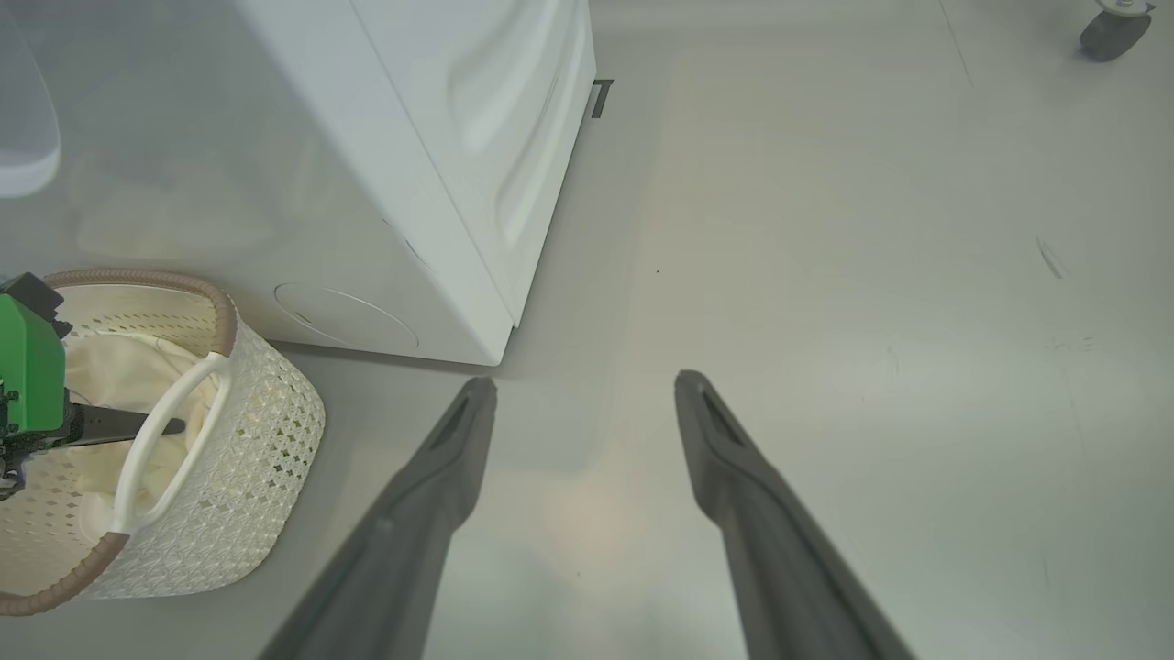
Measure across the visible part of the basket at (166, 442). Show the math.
True size ≈ 20.9 cm
Edges: (135, 597), (199, 280)
Apparent size = √((199 - 135)² + (597 - 280)²) = 323 px
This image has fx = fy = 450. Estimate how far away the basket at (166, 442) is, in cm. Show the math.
Distance from the camera = focal length · true size / apparent size = 450 · 20.9 / 323 = 29.1 cm
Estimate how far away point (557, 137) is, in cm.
45.4
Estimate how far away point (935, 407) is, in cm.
34.1
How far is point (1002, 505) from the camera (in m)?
0.302
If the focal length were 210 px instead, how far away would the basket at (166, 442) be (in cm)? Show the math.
Distance from the camera = focal length · true size / apparent size = 210 · 20.9 / 323 = 13.6 cm
